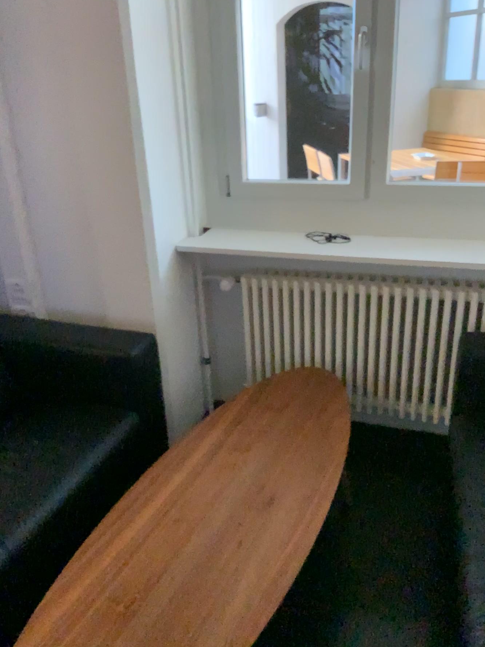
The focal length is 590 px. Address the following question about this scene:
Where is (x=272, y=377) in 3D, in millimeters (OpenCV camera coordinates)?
(126, 227, 2471)

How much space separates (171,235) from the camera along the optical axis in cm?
236

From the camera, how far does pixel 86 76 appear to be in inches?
81.3

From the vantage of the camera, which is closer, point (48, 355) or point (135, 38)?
point (135, 38)

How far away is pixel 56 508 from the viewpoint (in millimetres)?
1712

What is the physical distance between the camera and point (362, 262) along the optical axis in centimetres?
226

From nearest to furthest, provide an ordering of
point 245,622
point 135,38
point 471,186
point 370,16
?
1. point 245,622
2. point 135,38
3. point 370,16
4. point 471,186

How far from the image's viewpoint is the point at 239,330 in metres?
2.69

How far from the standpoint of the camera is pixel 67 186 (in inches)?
89.5

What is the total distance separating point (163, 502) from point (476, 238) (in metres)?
1.53

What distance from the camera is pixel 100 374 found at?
6.95ft

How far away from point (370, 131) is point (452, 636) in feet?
5.80

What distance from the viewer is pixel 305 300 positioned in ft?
8.09

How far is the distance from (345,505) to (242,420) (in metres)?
0.55

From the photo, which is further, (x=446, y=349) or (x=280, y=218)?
(x=280, y=218)

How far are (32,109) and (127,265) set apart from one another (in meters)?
0.67

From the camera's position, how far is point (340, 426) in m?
2.03

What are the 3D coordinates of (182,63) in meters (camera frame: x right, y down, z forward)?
(-0.23, -1.01, 2.27)

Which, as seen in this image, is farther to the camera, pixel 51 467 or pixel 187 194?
pixel 187 194

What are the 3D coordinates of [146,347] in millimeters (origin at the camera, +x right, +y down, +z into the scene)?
(-355, 88, 2176)

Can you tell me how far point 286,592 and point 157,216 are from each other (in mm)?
1402

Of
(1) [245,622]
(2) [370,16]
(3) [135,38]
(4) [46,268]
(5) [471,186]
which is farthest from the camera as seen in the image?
(4) [46,268]

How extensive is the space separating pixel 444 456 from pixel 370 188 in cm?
116
